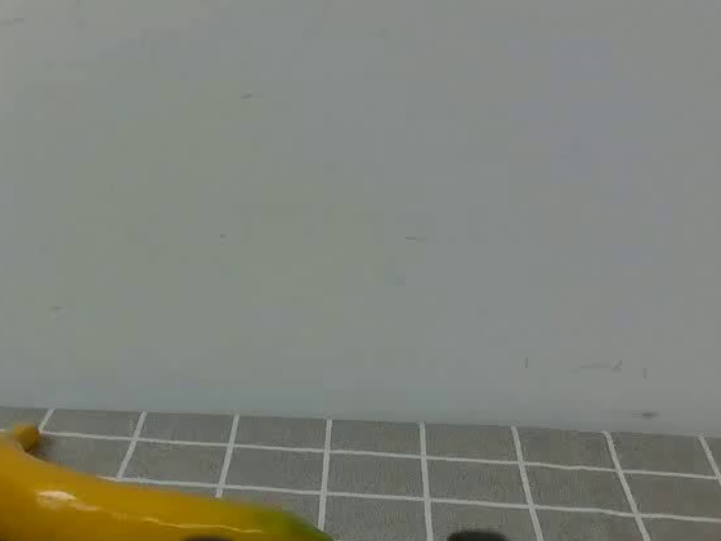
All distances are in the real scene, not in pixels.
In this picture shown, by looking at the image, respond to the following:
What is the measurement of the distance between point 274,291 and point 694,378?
0.725 feet

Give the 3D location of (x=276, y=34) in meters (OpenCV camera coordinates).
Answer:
(-0.039, -0.109, 0.542)

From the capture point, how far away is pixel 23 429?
0.553 m

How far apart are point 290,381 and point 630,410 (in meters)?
0.178

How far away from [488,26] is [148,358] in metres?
0.239

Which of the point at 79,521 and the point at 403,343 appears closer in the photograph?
the point at 79,521

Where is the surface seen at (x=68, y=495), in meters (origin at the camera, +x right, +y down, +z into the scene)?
(-0.117, 0.090, 0.460)

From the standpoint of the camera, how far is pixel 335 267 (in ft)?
1.922

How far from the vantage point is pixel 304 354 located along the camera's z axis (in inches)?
23.74

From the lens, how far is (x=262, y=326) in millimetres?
597

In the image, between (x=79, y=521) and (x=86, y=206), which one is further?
(x=86, y=206)

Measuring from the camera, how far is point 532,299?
1.947 feet

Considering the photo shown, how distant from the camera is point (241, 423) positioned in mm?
599

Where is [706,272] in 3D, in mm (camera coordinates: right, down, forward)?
(171, 1, 588)

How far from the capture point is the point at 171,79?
1.805ft

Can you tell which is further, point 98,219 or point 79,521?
point 98,219

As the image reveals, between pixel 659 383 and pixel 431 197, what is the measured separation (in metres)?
0.157

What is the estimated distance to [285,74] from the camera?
0.549 m

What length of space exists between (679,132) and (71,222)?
296mm

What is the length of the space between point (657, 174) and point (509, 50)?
0.095 metres

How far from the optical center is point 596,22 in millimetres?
541
